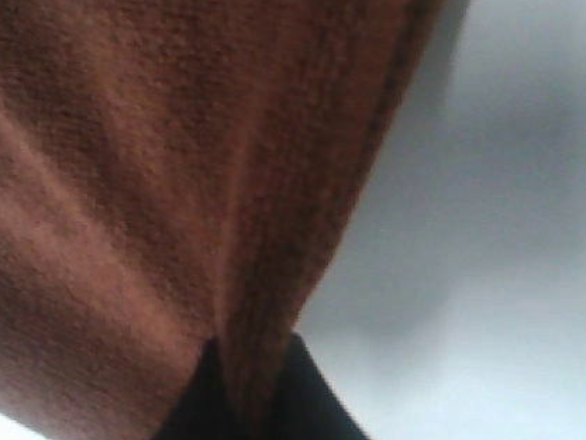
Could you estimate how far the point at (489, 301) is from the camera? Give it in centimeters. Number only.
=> 11.9
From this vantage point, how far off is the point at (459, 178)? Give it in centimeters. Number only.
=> 10.9
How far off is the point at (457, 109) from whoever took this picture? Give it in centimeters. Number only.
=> 10.4
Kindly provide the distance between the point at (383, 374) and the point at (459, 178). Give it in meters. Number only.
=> 0.046
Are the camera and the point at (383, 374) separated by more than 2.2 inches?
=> Yep.
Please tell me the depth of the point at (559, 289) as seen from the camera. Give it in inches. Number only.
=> 4.4
